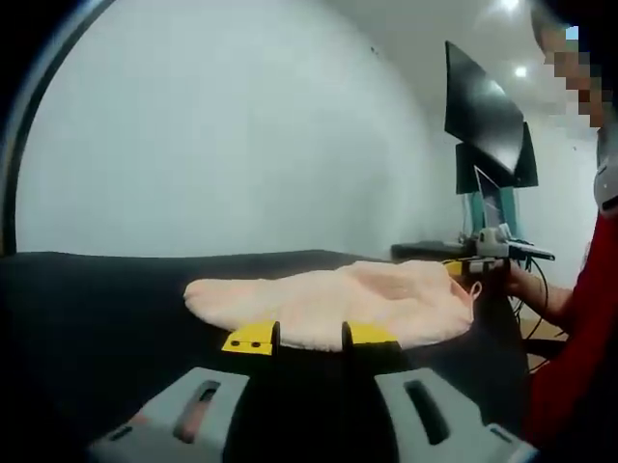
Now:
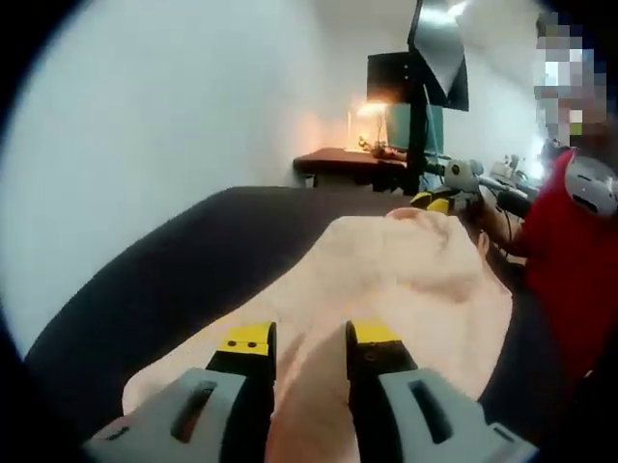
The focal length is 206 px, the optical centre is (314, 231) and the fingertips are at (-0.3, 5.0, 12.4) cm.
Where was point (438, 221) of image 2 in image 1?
[425, 263]
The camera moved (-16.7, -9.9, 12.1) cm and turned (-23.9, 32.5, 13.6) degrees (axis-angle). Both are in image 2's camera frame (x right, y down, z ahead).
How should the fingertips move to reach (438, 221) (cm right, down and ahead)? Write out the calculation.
Match in image 1: (425, 263)
Lens distortion: significant, but it mostly cancels in the depth
Without the rotation = (425, 263) rotated by (23.9, -32.5, -13.6) degrees = (294, 164)
Disparity in x = 294 − 438 = -144 px
Pixels from centre = 294 − 314 = -20 px
Depth = (focal length × move right − pixels from centre × move ahead) / disparity = (206 × (-16.7) − (-20) × 12.1) / (-144) = (-3440.2 − (-242)) / (-144) = -3198.2 / (-144) = 22.2 cm
Right of the camera ≈ 15.5 cm
Down from the camera ≈ -1.3 cm
Offset = (right, down, depth) − fingertips = (15.5, -1.3, 22.2) − (-0.3, 5.0, 12.4) = (15.8, -6.3, 9.8) cm
Would the fingertips close on that exact spot? no
